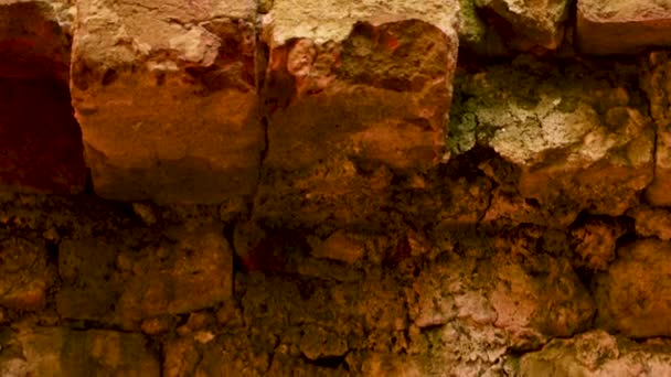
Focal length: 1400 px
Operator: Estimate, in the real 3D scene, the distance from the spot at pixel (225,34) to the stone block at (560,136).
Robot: 237 millimetres
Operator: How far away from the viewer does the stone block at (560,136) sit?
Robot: 938 millimetres
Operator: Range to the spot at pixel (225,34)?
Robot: 869 millimetres
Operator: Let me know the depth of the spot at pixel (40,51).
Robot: 904 millimetres
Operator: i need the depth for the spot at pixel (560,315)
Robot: 956 millimetres
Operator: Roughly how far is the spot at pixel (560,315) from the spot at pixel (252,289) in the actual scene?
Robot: 212 millimetres
